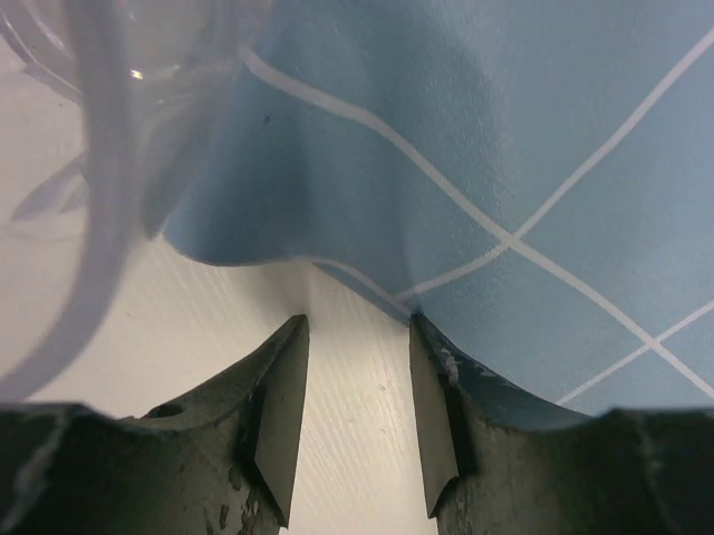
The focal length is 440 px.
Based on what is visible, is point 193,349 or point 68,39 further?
point 193,349

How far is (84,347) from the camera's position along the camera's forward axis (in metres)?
0.158

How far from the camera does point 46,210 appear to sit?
0.418 ft

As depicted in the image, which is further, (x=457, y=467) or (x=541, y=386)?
(x=541, y=386)

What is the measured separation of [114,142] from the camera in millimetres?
116

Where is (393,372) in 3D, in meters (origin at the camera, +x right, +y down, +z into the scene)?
(0.011, 0.039, 0.162)

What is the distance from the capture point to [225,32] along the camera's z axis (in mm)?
101

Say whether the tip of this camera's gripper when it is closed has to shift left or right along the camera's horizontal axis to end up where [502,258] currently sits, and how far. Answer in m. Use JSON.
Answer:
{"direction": "right", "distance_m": 0.045}

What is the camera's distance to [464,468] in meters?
0.070

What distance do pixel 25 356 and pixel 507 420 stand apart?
0.178 metres

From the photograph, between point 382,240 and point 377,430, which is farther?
point 377,430

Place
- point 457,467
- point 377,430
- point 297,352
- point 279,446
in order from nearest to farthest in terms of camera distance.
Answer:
point 457,467
point 279,446
point 297,352
point 377,430

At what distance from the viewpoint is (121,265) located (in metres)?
0.138

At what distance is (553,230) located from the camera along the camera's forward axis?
0.420 ft

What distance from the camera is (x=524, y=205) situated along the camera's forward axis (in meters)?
0.124

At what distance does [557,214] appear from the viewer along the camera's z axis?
0.125 metres

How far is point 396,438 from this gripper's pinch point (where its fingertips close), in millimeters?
65

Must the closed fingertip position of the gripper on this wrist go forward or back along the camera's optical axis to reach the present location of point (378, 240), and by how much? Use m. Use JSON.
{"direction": "back", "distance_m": 0.018}

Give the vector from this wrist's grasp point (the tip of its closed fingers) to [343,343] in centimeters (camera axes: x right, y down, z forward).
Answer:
(-0.5, 0.8, 0.5)

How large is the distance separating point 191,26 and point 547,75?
0.086 m

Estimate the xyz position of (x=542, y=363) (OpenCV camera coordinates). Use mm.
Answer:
(65, 35, 158)

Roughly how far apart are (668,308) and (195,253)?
15.4 centimetres

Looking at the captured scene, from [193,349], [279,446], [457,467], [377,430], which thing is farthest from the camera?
[377,430]

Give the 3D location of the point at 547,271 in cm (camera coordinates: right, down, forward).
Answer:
(5.7, 0.1, 13.6)

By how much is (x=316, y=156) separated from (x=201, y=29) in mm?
40

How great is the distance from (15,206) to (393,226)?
11.2 centimetres
